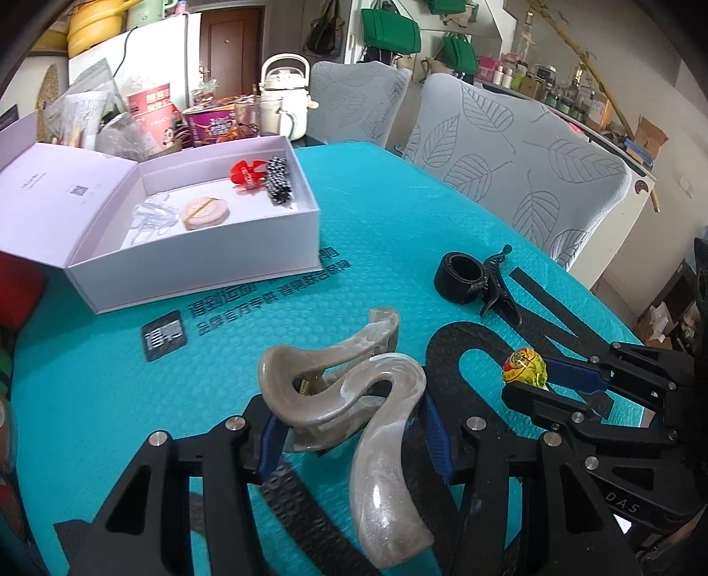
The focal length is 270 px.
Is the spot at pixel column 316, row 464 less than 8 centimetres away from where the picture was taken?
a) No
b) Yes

a

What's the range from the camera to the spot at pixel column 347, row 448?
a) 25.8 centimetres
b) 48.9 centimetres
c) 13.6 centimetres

c

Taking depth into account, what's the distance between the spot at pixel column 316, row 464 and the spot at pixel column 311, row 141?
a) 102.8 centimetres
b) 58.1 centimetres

b

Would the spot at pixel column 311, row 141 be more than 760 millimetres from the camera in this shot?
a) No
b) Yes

a

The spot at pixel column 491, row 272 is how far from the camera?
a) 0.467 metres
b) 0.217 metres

b

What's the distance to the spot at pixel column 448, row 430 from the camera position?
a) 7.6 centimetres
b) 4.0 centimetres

a

